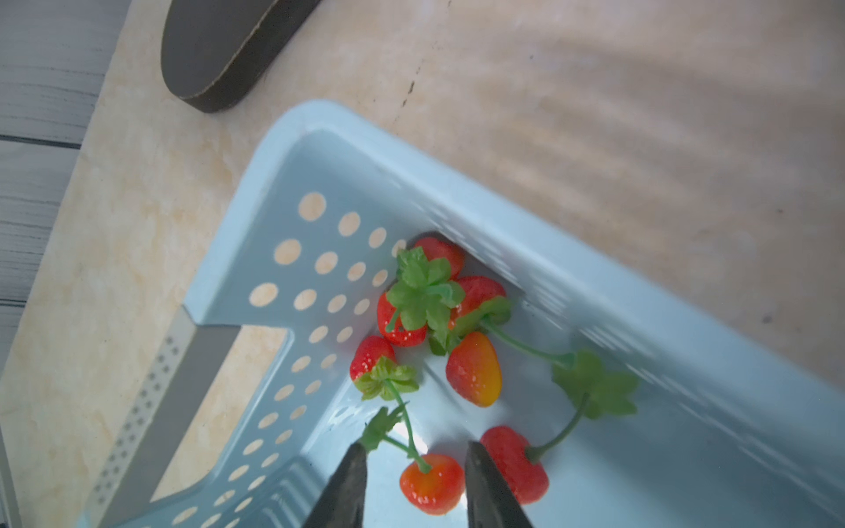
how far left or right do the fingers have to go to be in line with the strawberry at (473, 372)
19 millimetres to the right
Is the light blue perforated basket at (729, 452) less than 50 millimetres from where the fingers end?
no
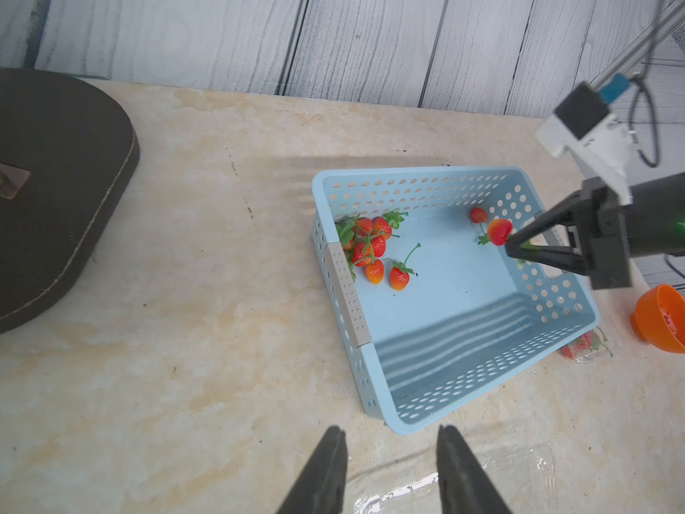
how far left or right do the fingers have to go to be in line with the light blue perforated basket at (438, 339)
65 millimetres to the right
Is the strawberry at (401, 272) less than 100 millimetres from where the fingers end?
no
